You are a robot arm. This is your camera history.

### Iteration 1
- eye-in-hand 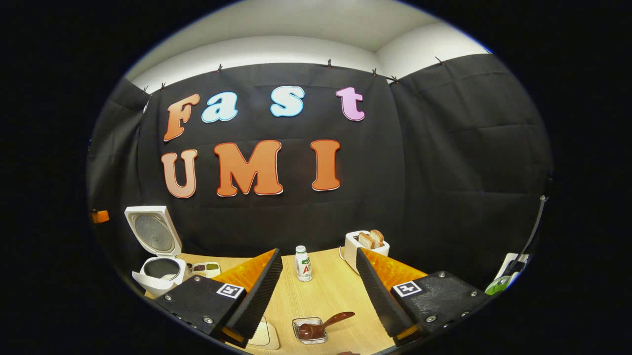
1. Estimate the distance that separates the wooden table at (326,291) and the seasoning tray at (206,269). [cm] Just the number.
55.5
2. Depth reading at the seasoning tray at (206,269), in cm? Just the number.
48.9
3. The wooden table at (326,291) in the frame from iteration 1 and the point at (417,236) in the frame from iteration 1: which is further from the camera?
point at (417,236) in the frame from iteration 1

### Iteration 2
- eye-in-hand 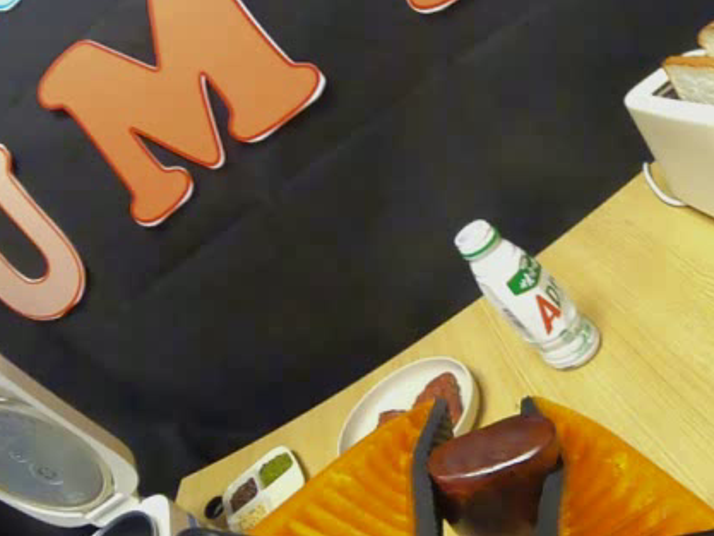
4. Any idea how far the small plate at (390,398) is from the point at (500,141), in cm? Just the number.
42.5

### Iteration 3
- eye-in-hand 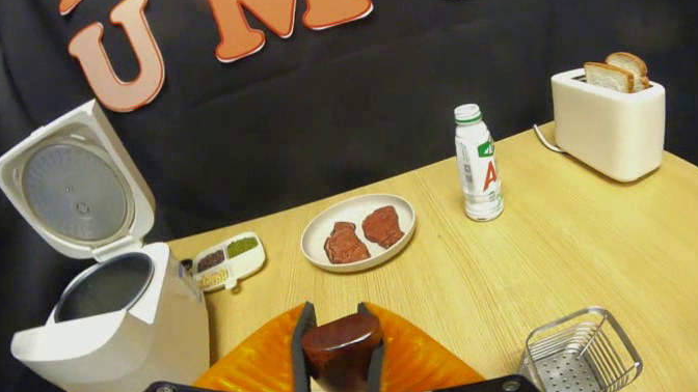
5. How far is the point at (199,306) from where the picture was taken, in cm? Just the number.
40.1
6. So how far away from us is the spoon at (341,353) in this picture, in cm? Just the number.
10.4
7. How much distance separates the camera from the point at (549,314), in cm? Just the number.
28.4

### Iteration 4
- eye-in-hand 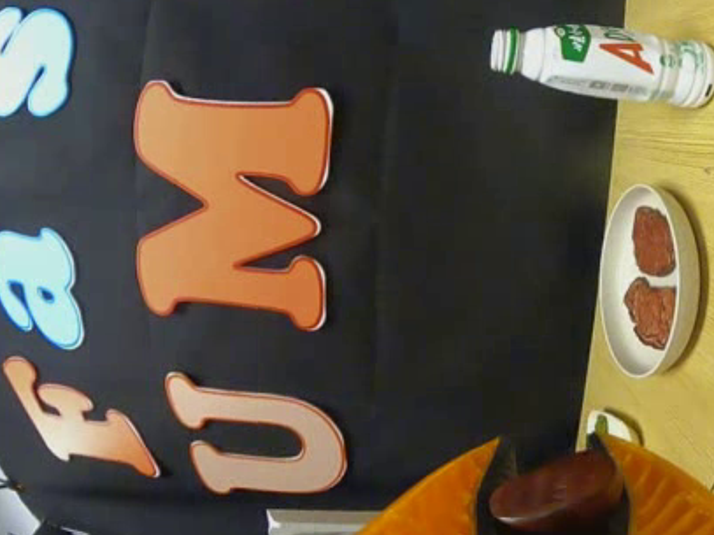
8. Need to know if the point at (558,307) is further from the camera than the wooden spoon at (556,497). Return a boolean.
True
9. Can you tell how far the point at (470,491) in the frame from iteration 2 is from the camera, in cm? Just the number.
10.9
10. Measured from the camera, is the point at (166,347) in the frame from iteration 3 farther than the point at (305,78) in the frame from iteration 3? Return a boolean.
False

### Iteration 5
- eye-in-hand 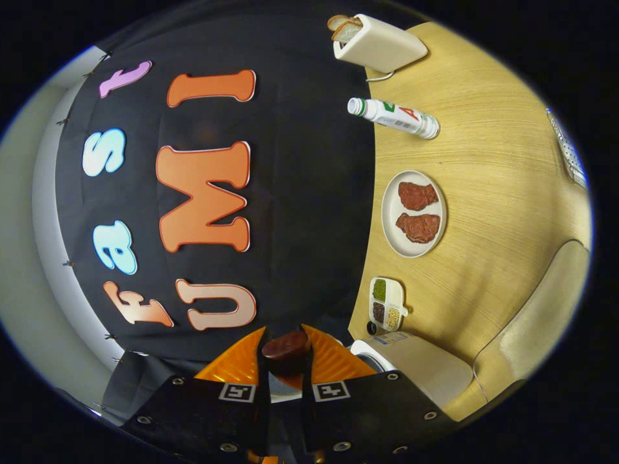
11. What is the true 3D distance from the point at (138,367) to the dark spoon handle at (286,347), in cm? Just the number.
134.0
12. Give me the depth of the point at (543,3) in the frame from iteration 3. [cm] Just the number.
58.5
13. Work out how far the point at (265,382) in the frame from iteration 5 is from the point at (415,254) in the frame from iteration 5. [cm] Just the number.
43.2

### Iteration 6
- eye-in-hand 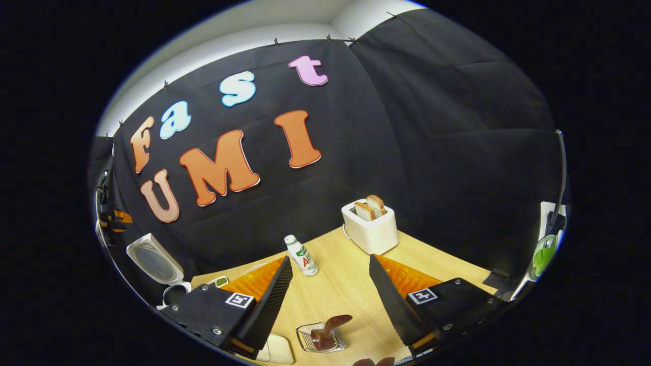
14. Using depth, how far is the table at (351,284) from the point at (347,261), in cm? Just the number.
11.9
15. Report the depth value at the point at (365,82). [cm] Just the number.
79.2
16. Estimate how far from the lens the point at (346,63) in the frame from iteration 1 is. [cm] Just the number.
96.6
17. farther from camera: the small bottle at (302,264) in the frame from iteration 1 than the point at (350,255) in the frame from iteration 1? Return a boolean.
False
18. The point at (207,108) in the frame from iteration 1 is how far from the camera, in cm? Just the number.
66.7
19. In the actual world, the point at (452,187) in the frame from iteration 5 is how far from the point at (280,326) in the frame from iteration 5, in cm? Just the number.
85.0
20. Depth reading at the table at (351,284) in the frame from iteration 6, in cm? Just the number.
38.7
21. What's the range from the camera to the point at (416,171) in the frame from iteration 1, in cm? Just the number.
86.4
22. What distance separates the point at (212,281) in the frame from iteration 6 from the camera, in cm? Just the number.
50.3
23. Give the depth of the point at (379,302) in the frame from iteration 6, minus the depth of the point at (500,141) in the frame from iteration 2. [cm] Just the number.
-44.7
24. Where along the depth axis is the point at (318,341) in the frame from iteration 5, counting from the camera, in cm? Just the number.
11.3
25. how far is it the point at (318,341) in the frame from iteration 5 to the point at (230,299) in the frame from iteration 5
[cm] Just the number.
69.9
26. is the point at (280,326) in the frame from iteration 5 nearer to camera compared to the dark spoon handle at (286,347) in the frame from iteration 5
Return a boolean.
False
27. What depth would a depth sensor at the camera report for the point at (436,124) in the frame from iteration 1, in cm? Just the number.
68.5
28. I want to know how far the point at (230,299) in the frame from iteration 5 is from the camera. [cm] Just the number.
70.6
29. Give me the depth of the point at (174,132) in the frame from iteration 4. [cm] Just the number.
76.3
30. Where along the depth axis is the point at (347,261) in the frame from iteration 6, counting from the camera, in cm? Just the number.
50.2
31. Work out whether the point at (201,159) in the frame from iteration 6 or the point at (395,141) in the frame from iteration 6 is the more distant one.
point at (395,141) in the frame from iteration 6
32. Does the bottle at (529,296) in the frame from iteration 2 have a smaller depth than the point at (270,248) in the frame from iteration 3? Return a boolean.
True
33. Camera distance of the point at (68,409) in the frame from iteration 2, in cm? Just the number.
52.9
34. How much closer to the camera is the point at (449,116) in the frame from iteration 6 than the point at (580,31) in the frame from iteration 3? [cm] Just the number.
10.3
